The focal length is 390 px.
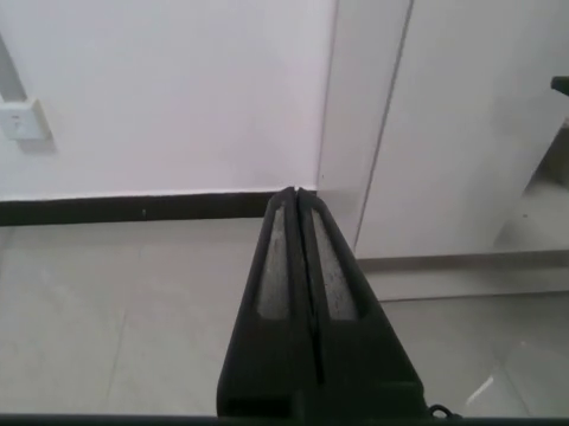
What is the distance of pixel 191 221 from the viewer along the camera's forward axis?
0.77 metres

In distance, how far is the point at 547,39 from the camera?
0.39m

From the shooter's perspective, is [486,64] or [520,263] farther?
[520,263]

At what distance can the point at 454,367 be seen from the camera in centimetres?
60.6

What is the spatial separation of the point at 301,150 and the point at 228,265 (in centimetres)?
25.1

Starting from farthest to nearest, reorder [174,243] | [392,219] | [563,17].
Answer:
[174,243]
[392,219]
[563,17]

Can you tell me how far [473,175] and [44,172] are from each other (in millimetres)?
692

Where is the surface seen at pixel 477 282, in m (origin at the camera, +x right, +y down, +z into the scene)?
(0.352, 0.127, 0.719)

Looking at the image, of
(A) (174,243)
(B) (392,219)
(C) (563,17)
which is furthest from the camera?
(A) (174,243)

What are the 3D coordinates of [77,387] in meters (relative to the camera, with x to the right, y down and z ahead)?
(-0.301, 0.254, 0.536)

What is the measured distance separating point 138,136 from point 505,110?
21.28 inches

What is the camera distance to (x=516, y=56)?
1.307 feet

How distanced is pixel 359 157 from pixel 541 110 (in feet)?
0.68

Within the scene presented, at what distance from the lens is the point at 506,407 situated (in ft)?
1.86

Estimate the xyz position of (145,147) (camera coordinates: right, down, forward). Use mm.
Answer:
(-245, -116, 663)

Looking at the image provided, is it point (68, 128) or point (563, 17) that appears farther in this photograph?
point (68, 128)

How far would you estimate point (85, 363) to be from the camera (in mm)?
560

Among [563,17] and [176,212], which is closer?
[563,17]

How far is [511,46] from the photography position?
1.283 ft

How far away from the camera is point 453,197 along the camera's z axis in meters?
0.52

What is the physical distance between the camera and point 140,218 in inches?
29.29

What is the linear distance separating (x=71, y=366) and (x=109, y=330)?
0.237 ft

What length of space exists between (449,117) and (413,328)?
0.37 metres
